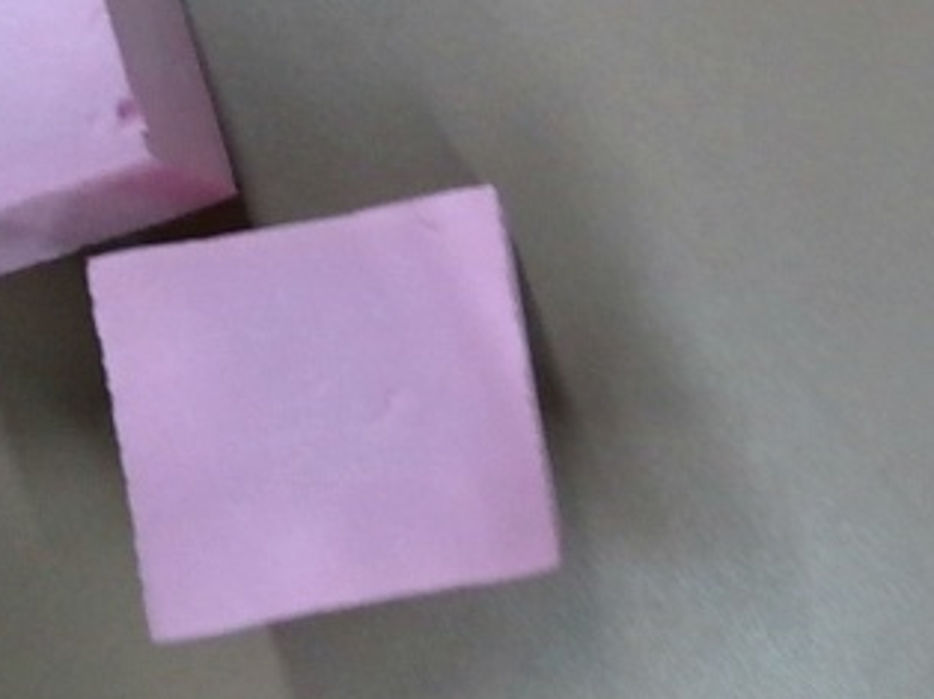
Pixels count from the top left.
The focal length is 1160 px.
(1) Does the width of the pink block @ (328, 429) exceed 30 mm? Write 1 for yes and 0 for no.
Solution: 1
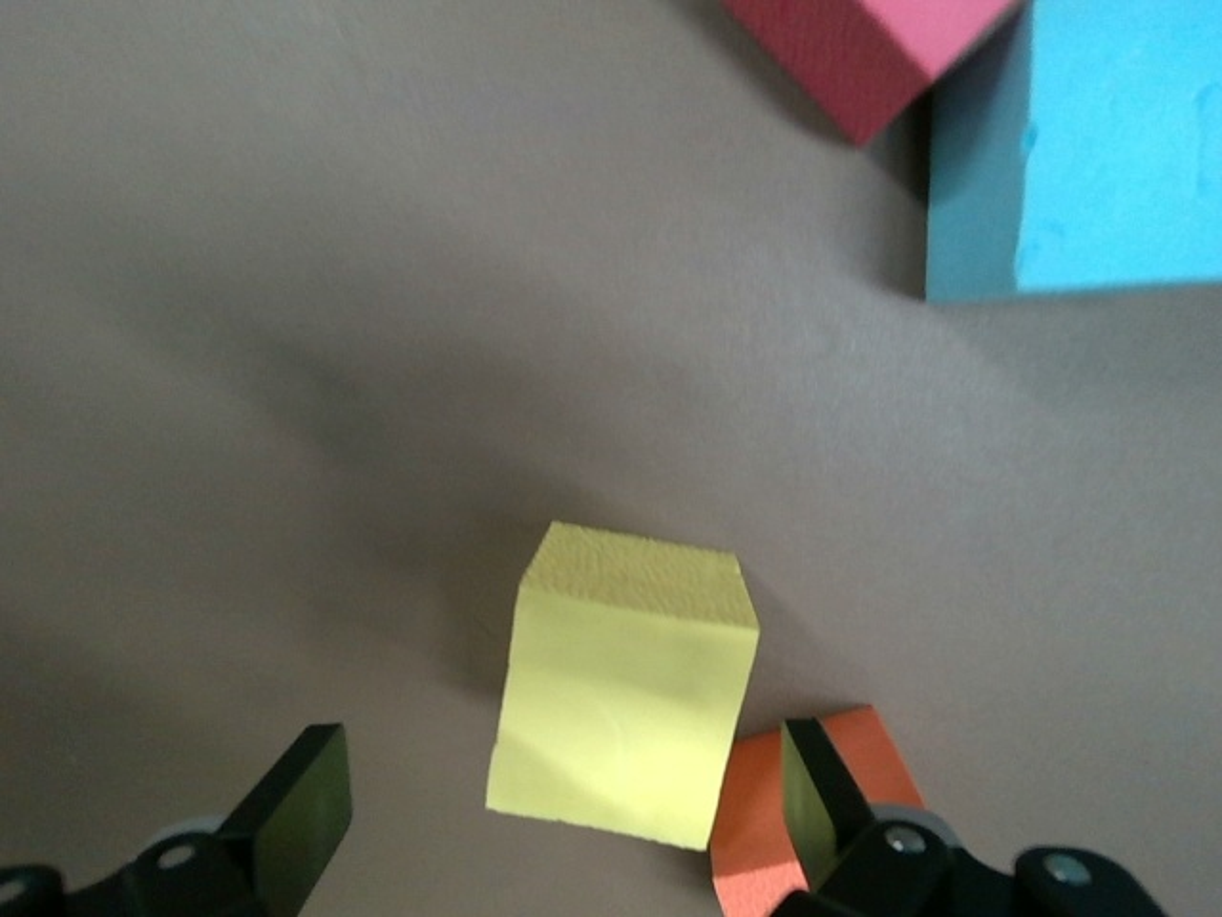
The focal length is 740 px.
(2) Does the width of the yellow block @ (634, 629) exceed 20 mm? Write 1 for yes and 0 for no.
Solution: 1
